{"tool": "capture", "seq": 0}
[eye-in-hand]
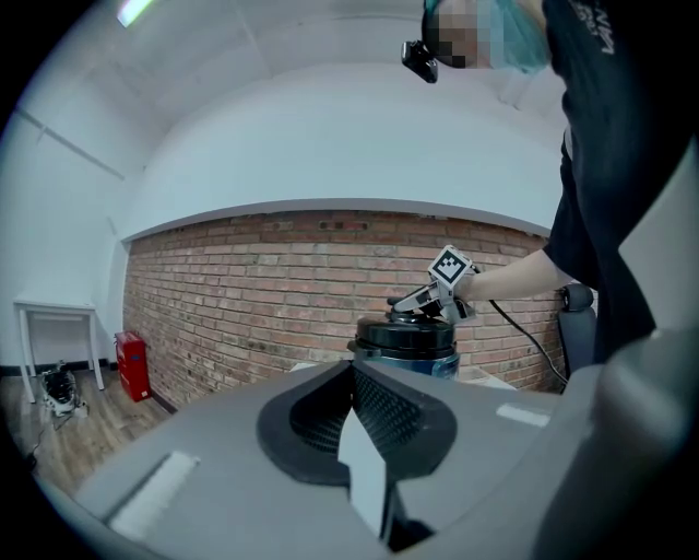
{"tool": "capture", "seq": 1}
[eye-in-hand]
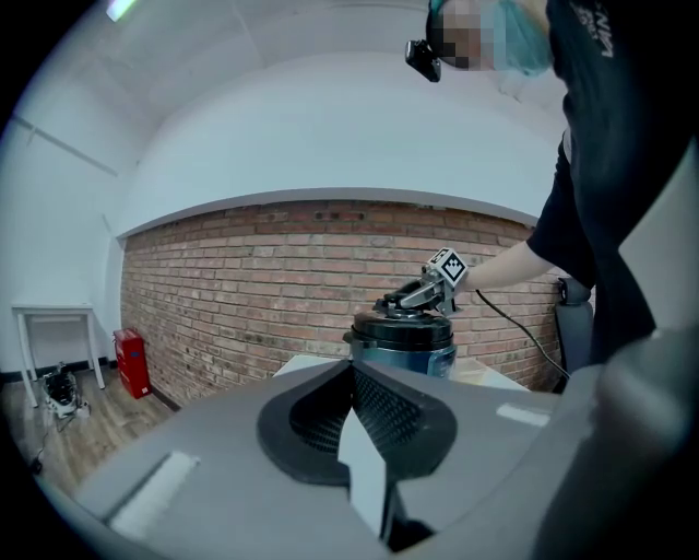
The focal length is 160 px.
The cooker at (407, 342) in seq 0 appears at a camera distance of 29.0 cm.
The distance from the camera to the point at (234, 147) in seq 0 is 72.1 cm.
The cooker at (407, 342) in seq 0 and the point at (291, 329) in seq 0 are 54.7 cm apart.
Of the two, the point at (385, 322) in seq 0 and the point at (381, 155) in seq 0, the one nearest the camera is the point at (385, 322) in seq 0.
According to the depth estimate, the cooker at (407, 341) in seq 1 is 28.8 cm from the camera.
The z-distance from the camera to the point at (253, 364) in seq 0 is 68.3 cm.
